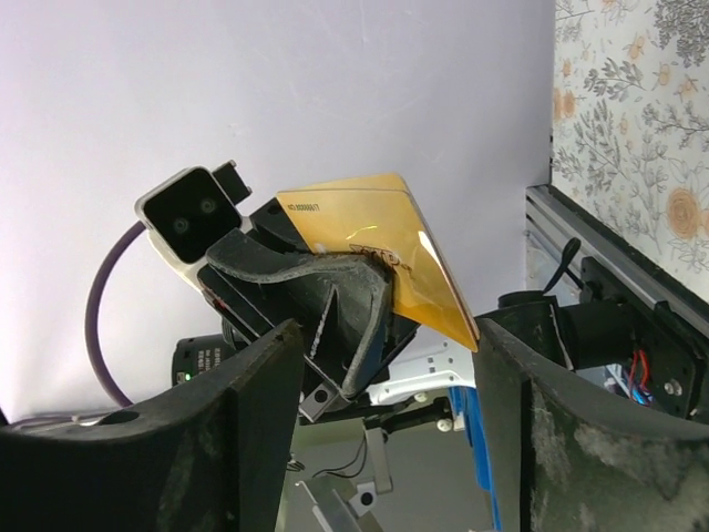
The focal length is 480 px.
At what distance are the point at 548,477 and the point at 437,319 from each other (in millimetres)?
78

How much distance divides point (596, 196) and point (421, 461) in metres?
2.239

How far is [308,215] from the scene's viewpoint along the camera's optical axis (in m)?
0.175

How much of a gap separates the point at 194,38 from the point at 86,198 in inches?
10.86

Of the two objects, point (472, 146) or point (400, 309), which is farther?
point (472, 146)

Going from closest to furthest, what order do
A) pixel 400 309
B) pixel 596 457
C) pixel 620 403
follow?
pixel 596 457
pixel 620 403
pixel 400 309

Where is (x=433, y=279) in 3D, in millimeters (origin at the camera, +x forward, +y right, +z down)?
(139, 23, 4)

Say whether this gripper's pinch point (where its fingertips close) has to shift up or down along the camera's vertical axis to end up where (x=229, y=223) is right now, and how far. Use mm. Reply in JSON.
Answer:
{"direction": "up", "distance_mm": 44}

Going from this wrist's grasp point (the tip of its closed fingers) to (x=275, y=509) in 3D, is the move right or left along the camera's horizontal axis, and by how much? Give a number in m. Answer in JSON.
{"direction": "left", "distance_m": 0.029}

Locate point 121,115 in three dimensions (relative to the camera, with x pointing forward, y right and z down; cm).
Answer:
(65.3, -30.5, -19.8)

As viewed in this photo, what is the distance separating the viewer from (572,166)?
1.753 feet

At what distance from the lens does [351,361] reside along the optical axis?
0.209m

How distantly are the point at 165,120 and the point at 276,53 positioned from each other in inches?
6.83

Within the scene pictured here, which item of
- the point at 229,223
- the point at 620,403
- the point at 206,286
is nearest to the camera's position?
the point at 620,403

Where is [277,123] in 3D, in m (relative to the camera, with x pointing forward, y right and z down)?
(0.659, -0.103, -0.192)

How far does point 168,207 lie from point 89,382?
730 mm

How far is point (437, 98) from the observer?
643 millimetres

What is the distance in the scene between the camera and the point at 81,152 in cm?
67.4

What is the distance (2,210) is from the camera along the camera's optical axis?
0.709m

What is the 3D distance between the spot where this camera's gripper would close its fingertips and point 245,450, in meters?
0.066

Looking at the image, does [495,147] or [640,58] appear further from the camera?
[495,147]

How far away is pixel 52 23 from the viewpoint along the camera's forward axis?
0.604 metres

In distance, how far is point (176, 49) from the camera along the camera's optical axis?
0.617 meters

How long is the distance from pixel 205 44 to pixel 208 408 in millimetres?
632

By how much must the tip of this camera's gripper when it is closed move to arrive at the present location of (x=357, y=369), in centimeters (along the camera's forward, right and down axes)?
(4.3, -0.9, 2.1)

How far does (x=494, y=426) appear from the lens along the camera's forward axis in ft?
0.384

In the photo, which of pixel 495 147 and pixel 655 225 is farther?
pixel 495 147
